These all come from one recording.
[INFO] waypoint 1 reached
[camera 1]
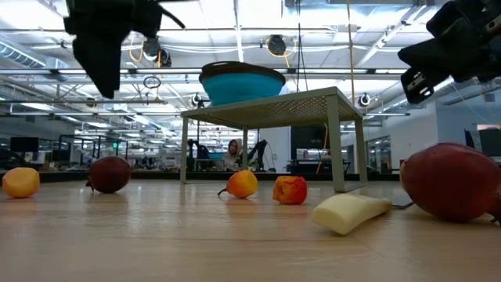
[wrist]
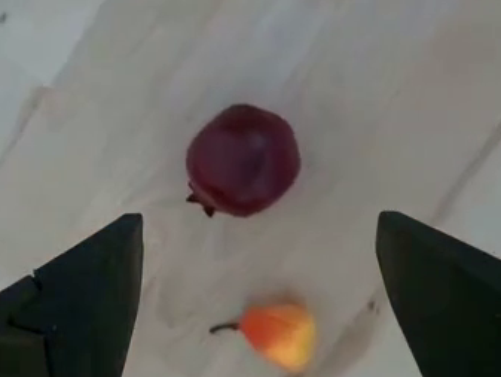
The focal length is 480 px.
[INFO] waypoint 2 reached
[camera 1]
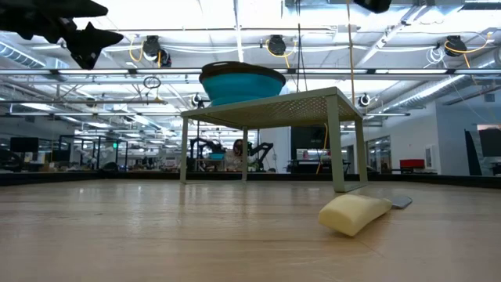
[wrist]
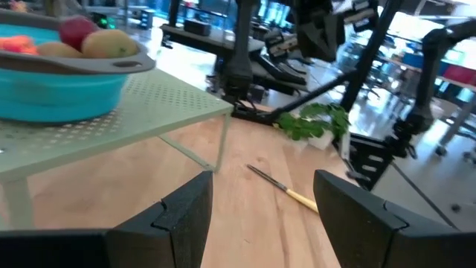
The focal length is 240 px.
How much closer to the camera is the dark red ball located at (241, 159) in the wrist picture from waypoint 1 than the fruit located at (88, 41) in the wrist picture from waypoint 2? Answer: 8.2 cm
